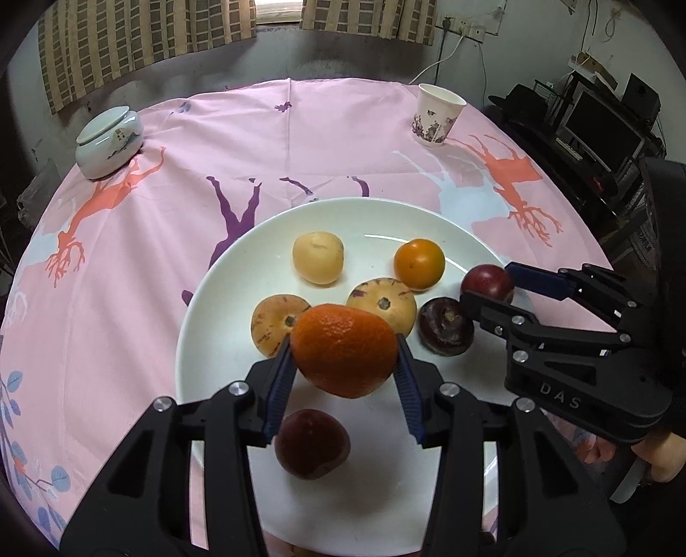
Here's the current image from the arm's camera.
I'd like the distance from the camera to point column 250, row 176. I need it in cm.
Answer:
26.8cm
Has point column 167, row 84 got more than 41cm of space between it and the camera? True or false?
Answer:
true
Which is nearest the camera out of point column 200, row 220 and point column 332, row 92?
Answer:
point column 200, row 220
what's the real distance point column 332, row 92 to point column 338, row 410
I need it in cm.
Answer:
50.5cm
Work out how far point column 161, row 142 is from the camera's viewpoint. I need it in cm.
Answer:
31.2cm
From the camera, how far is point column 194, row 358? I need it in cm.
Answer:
13.5cm
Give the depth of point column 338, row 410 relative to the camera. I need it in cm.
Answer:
15.0cm
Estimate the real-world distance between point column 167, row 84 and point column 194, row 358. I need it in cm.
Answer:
107.4cm
